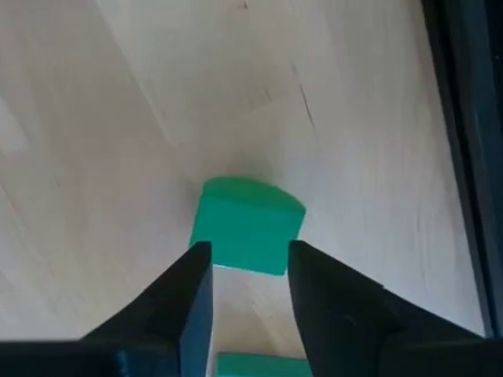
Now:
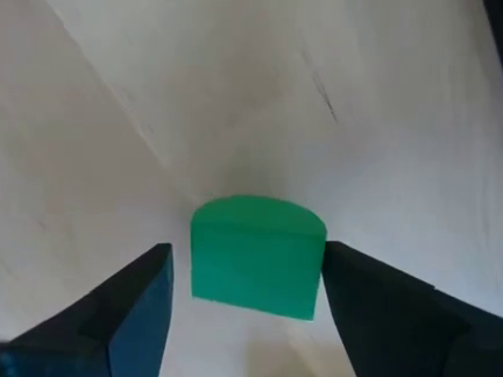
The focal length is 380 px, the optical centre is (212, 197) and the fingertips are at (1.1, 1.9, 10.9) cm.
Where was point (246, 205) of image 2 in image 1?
[241, 185]
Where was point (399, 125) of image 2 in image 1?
[360, 132]
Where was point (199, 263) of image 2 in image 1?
[201, 230]
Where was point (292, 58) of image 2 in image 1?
[284, 70]
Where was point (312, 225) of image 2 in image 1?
[292, 205]
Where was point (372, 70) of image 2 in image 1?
[343, 86]
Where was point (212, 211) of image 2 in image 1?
[214, 188]
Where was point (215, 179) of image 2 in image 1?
[213, 162]
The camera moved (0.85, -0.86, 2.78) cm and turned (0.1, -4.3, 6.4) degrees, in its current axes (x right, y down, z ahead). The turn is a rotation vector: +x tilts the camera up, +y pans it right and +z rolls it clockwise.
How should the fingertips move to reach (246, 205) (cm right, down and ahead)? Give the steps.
Same point in image 1: (241, 185)
Lens distortion: small
Without the rotation = (241, 185) rotated by (-0.1, 4.3, -6.4) degrees = (268, 181)
Shift in y = 181 - 205 = -24 px
Pixels from centre = 181 - 197 = -16 px
Depth = (focal length * move down - pixels from centre * move ahead) / shift = (380 * (-0.86) - (-16) * 2.78) / (-24) = (-326.8 - (-44.48)) / (-24) = -282.32 / (-24) = 11.8 cm
Right of the camera = (x - centre x) * depth / focal length = (246 - 212) * 11.8 / 380 = 1.1 cm
Down from the camera = (y - centre y) * depth / focal length = (205 - 197) * 11.8 / 380 = 0.2 cm
Offset = (right, down, depth) - fingertips = (1.1, 0.2, 11.8) - (1.1, 1.9, 10.9) = (0.0, -1.7, 0.9) cm
Between the fingers? maybe
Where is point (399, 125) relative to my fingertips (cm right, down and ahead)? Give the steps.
Same point in image 1: (360, 132)
Lens distortion: small
Without the rotation = (360, 132) rotated by (-0.1, 4.3, -6.4) degrees = (385, 112)
Shift in x = 385 - 399 = -14 px
Pixels from centre = 385 - 212 = 173 px
Depth = (focal length * move right - pixels from centre * move ahead) / shift = (380 * 0.85 - 173 * 2.78) / (-14) = (323 - 480.94) / (-14) = -157.94 / (-14) = 11.3 cm
Right of the camera = (x - centre x) * depth / focal length = (399 - 212) * 11.3 / 380 = 5.6 cm
Down from the camera = (y - centre y) * depth / focal length = (125 - 197) * 11.3 / 380 = -2.1 cm
Offset = (right, down, depth) - fingertips = (5.6, -2.1, 11.3) - (1.1, 1.9, 10.9) = (4.5, -4.0, 0.4) cm
Between the fingers? no
